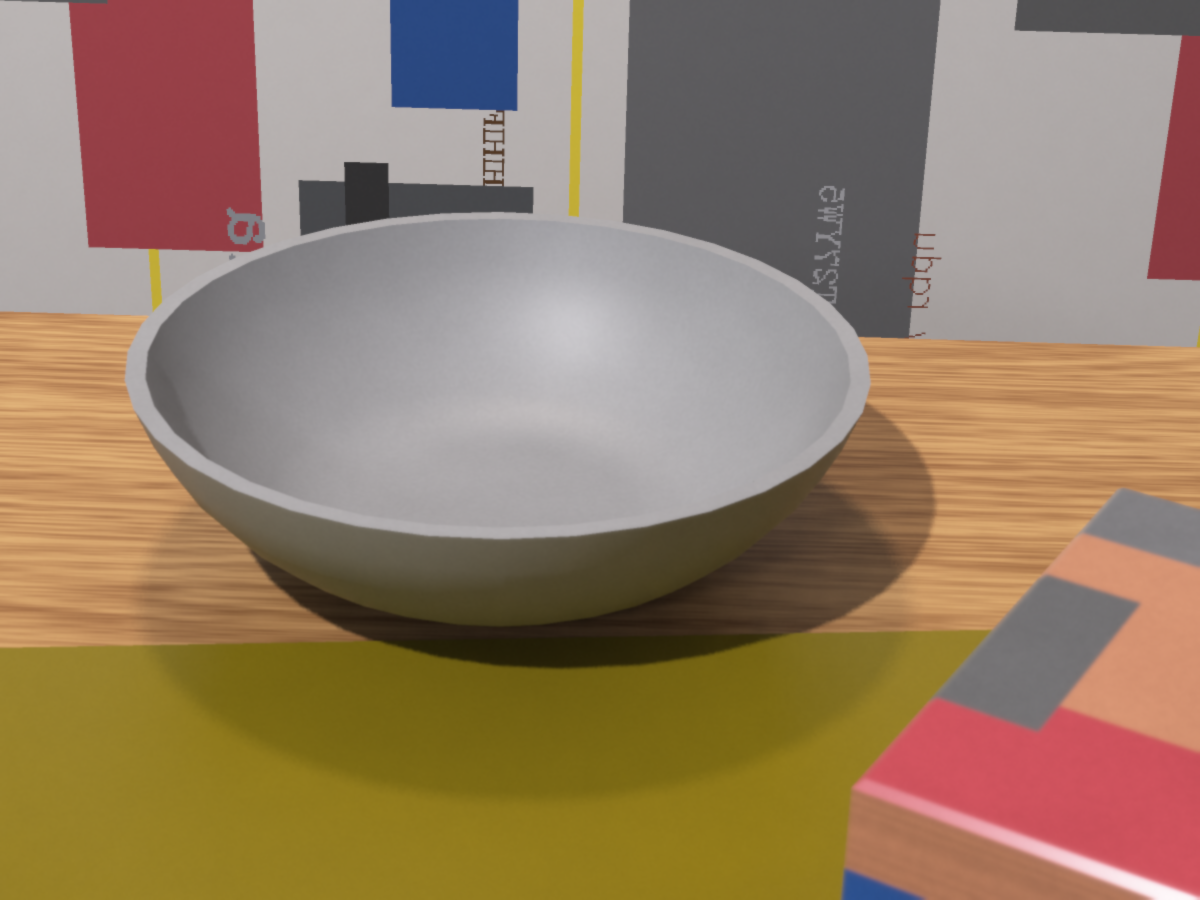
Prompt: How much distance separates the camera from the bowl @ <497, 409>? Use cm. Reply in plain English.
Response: It's 40.7 cm away.

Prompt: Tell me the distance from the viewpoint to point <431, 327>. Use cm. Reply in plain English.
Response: 41.0 cm, roughly.

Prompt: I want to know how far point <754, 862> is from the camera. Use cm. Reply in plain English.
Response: 30.8 cm, roughly.

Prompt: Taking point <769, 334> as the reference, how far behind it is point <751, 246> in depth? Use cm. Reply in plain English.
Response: Roughly 32.6 cm.

